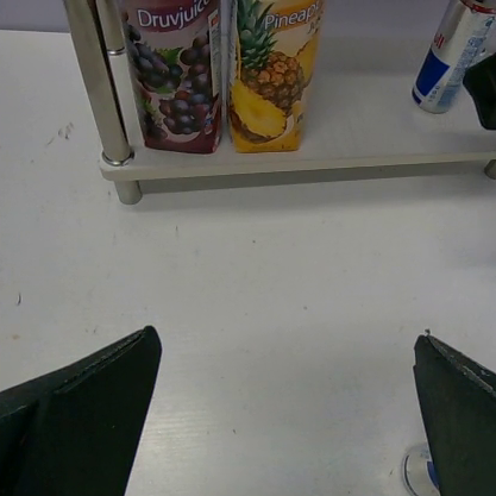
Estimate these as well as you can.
Tell me the along-axis distance from the gripper's tips to the pineapple carton @ (275,32). Answer: roughly 0.295 m
How far sideways must you move the gripper to be aligned with the pineapple carton @ (275,32)? Answer: left 0.020 m
